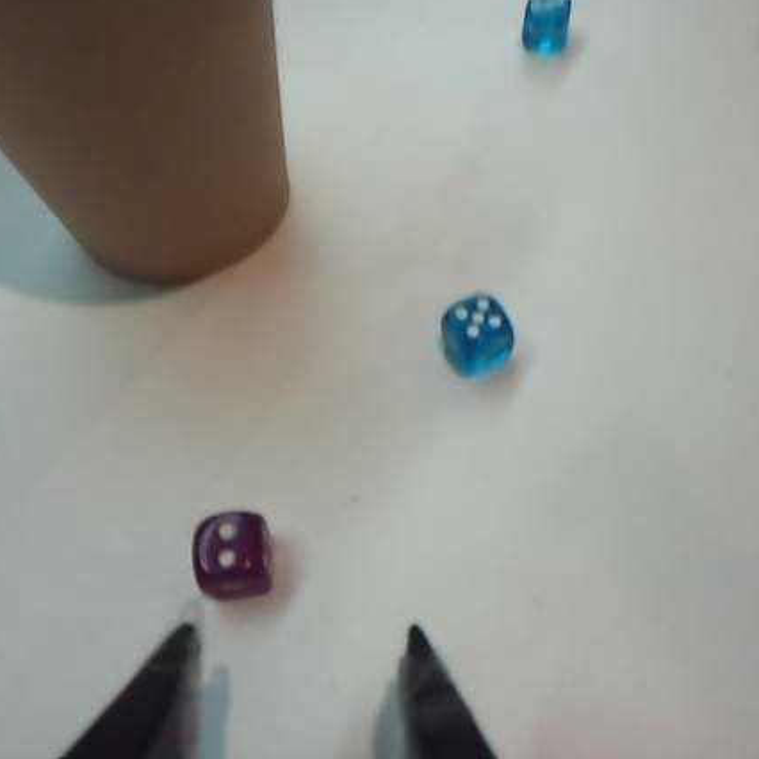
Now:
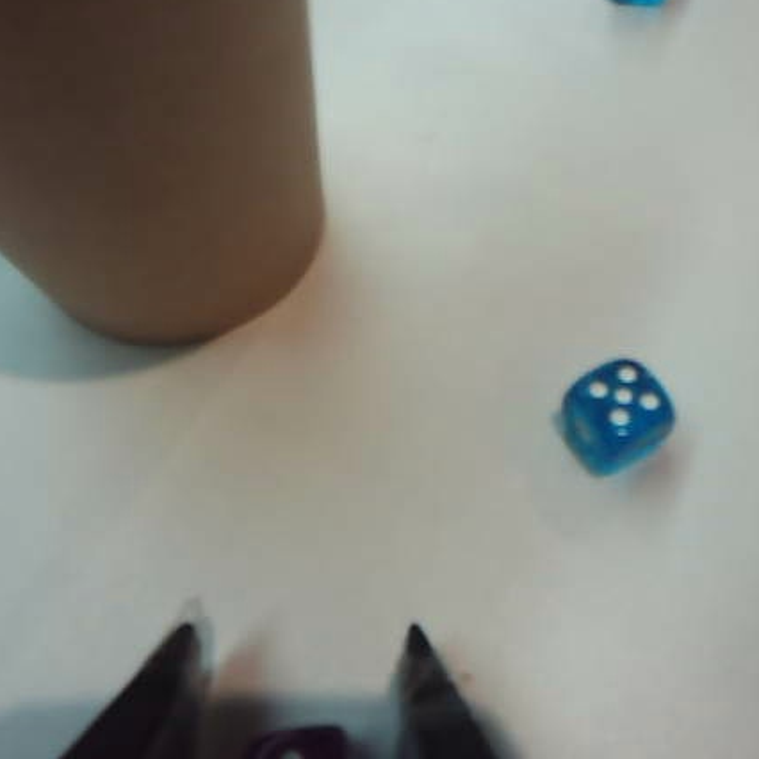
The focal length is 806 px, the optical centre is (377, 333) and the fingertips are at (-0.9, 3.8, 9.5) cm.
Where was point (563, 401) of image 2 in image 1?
[441, 324]
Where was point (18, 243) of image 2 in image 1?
[61, 192]
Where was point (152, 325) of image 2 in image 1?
[150, 265]
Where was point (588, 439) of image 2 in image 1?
[454, 349]
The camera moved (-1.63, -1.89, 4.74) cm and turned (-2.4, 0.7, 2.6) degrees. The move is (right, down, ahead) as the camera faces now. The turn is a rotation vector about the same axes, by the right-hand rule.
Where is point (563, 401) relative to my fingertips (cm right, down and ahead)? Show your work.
In image 1: (441, 324)
Lens distortion: small
Corrected for the turn = (441, 324) rotated by (2.4, -0.7, -2.6) degrees = (430, 288)
Shift in x = 430 - 563 = -133 px
Pixels from centre = 430 - 377 = 53 px
Depth = (focal length * move right - pixels from centre * move ahead) / shift = (806 * (-1.63) - 53 * 4.74) / (-133) = (-1313.78 - 251.22) / (-133) = -1565 / (-133) = 11.8 cm
Right of the camera = (x - centre x) * depth / focal length = (563 - 377) * 11.8 / 806 = 2.7 cm
Down from the camera = (y - centre y) * depth / focal length = (401 - 333) * 11.8 / 806 = 1.0 cm
From the fingertips = (right, down, depth) - fingertips = (2.7, 1.0, 11.8) - (-0.9, 3.8, 9.5) = (3.6, -2.8, 2.3) cm
If I closed now, would that point be between the fingertips? no
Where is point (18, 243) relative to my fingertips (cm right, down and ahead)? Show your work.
In image 1: (61, 192)
Lens distortion: small
Corrected for the turn = (61, 192) rotated by (2.4, -0.7, -2.6) degrees = (40, 171)
Shift in y = 171 - 243 = -72 px
Pixels from centre = 171 - 333 = -162 px
Depth = (focal length * move down - pixels from centre * move ahead) / shift = (806 * (-1.89) - (-162) * 4.74) / (-72) = (-1523.34 - (-767.88)) / (-72) = -755.46 / (-72) = 10.5 cm
Right of the camera = (x - centre x) * depth / focal length = (18 - 377) * 10.5 / 806 = -4.7 cm
Down from the camera = (y - centre y) * depth / focal length = (243 - 333) * 10.5 / 806 = -1.2 cm
From the fingertips = (right, down, depth) - fingertips = (-4.7, -1.2, 10.5) - (-0.9, 3.8, 9.5) = (-3.8, -5.0, 1.0) cm
If I closed now, would that point be between the fingertips? no
